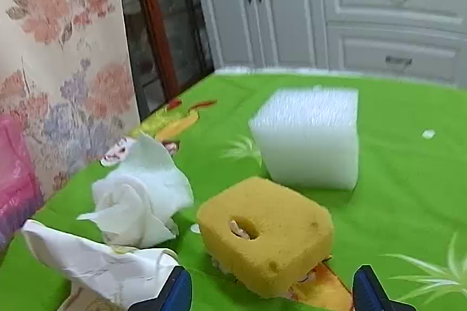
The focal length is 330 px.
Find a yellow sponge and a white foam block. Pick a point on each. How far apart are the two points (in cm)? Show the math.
Yellow sponge: pixel (267, 238), depth ≈ 16.1 cm
White foam block: pixel (310, 143), depth ≈ 21.0 cm
Offset across the image ≈ 5.9 cm
Depth offset = 21.0 - 16.1 = 4.9 cm
Total distance = sqrt(offset across the image^2 + depth offset^2) = sqrt(5.9^2 + 4.9^2) = 7.7 cm
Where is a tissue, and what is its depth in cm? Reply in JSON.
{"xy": [139, 200], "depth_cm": 17.3}
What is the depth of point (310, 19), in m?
1.51
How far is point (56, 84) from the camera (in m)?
0.50
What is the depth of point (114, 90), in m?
0.63
